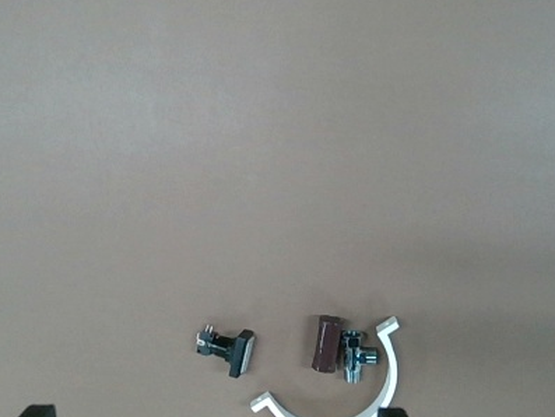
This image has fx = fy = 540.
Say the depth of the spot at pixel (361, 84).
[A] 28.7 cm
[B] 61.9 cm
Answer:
B
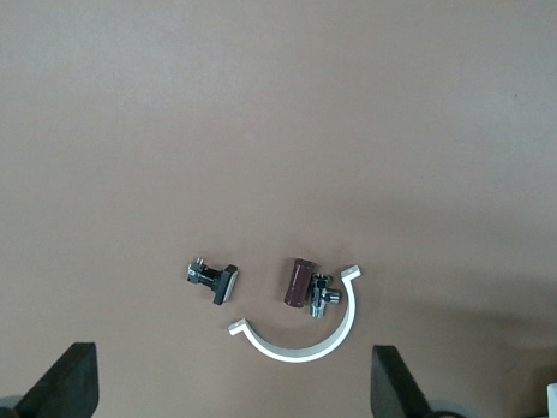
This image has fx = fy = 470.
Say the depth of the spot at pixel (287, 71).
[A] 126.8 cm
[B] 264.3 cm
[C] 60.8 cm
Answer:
C
